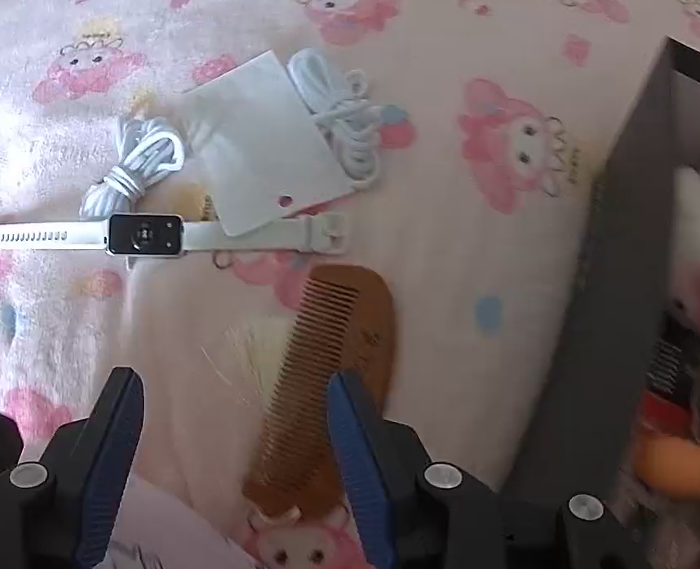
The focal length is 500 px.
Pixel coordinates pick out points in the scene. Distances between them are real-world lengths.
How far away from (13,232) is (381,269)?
22.8 cm

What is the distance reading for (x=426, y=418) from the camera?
231 mm

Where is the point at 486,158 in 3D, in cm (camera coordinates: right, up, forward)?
(8.1, 7.0, 27.8)

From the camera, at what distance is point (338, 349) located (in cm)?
23.6

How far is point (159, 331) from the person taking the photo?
0.24m

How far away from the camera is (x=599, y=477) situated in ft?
0.45

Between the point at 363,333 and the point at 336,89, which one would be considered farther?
the point at 336,89

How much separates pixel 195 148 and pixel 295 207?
76mm

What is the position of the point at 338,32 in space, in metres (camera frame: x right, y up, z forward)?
(-0.001, 0.176, 0.324)

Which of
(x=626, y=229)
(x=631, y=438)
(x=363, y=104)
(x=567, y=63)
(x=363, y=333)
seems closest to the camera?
(x=631, y=438)

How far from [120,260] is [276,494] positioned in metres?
0.15

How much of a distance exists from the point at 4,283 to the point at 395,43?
0.989ft

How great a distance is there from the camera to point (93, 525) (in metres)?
0.07

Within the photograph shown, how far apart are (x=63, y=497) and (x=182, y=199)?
228 millimetres

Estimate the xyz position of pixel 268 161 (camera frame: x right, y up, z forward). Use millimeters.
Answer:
(-46, 70, 278)

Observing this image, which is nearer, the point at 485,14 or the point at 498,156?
the point at 498,156

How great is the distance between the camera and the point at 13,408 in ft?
0.73

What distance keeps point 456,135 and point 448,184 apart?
0.04 m

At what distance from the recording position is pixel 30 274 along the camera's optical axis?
0.26 m

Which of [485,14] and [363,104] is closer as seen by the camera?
[363,104]

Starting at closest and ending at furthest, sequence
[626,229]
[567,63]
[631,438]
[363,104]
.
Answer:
1. [631,438]
2. [626,229]
3. [363,104]
4. [567,63]

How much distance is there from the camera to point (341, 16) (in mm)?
330

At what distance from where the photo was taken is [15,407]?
8.83 inches
